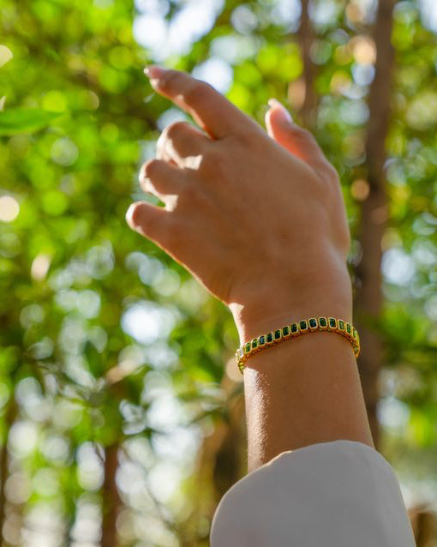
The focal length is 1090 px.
Q1. Give me a length estimate for the bracelet located at [296, 333]. Answer in inches.
A1. 2.4 inches

